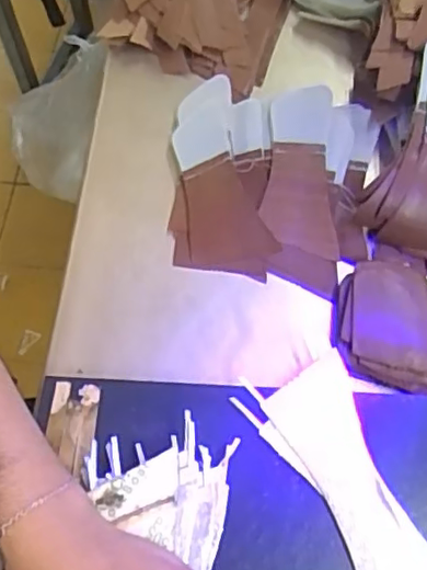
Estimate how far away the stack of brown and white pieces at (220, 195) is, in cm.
52.1
